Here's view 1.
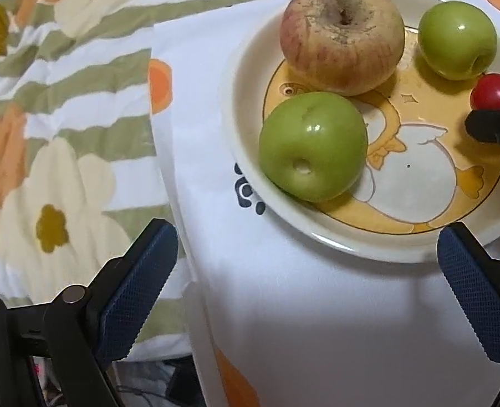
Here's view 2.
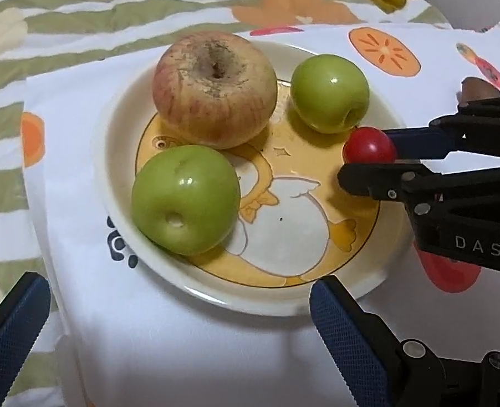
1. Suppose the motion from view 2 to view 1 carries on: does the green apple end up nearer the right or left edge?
Right
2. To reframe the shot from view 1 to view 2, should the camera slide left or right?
Right
